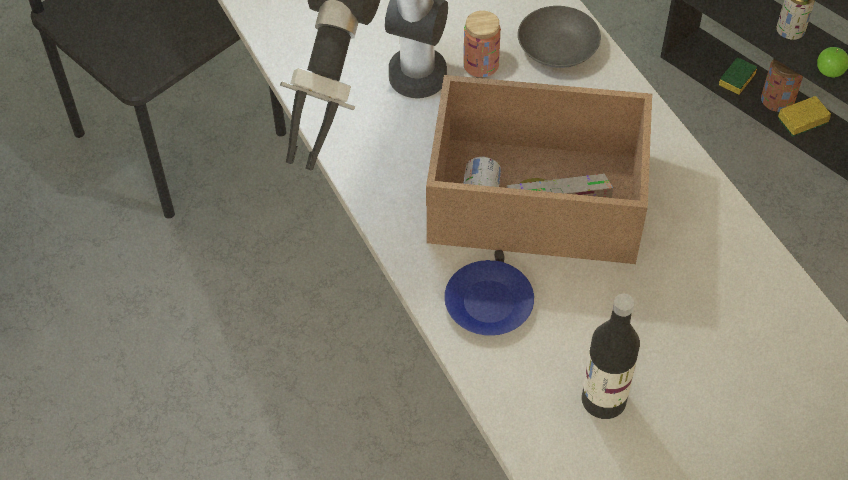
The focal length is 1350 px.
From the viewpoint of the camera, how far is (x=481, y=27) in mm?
2615

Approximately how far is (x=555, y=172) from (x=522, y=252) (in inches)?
7.72

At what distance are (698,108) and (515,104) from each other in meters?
1.274

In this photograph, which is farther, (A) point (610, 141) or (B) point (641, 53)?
(B) point (641, 53)

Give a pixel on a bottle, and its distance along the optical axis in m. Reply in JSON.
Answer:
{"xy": [611, 362], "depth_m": 2.111}

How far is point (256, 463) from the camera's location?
3.041 m

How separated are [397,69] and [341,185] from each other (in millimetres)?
284

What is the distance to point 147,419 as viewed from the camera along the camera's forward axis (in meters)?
3.108

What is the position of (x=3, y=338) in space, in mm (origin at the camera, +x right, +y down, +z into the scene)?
(-1005, 235, 3237)

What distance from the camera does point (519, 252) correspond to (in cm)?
245.8

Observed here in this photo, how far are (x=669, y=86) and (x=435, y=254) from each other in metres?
1.458

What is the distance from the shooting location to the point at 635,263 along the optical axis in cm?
243.9

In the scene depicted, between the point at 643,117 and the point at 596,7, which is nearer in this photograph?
the point at 643,117

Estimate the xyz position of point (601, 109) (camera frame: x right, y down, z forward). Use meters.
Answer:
(0.326, -0.239, 2.485)

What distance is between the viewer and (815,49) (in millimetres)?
3420

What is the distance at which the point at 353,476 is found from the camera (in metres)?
3.020

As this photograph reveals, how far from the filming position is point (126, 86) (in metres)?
3.087

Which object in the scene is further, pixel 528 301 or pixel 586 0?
pixel 586 0

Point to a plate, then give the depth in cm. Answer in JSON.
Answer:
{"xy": [489, 297], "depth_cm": 239.8}
